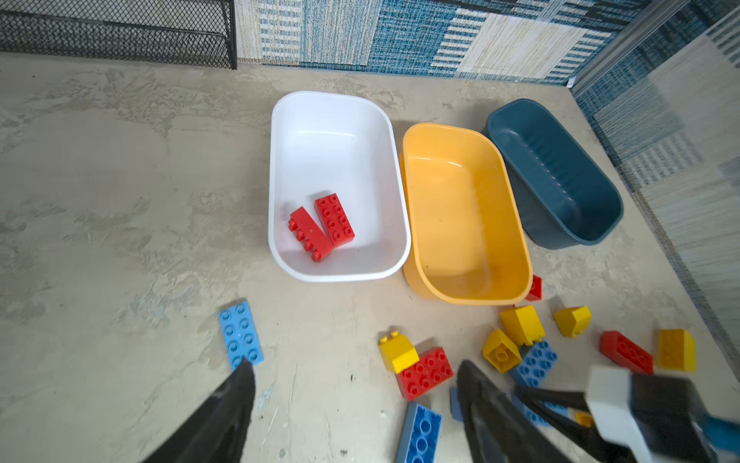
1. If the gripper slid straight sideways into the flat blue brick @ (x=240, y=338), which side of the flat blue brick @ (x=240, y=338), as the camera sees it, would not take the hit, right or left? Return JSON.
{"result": "left"}
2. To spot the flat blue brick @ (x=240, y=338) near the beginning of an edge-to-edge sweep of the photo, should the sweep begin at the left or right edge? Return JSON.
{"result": "left"}
